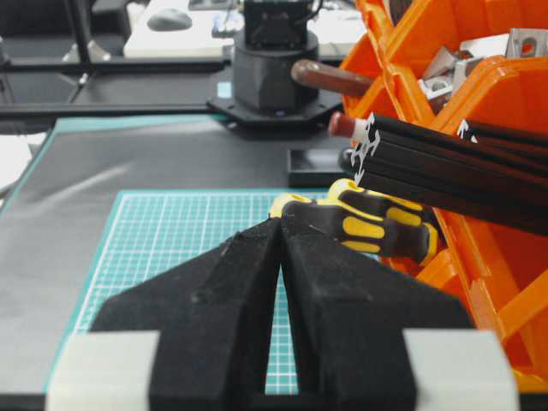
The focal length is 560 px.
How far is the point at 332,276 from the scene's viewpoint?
100mm

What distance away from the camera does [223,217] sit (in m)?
0.546

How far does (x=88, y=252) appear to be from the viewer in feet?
1.696

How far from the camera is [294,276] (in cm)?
12.3

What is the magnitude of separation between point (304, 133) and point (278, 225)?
53.1cm

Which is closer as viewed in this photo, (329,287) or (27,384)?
(329,287)

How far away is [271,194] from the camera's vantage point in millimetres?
571

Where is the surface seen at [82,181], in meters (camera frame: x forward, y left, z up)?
(0.600, 0.203, 0.034)

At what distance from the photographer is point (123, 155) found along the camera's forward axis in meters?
0.637

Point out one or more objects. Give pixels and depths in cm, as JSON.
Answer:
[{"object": "dark wedges", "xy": [342, 291], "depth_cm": 9.2}]

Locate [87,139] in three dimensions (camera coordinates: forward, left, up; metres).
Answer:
(0.665, 0.219, 0.088)

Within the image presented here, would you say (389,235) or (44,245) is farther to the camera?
(44,245)

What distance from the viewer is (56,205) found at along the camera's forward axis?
0.572m

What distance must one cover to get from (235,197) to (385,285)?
47.8 cm

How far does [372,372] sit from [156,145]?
23.65 inches

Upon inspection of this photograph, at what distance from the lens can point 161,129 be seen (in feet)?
2.222

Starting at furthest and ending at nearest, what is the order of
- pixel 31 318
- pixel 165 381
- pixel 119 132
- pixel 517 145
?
pixel 119 132 → pixel 31 318 → pixel 517 145 → pixel 165 381

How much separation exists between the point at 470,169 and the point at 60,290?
1.295 ft
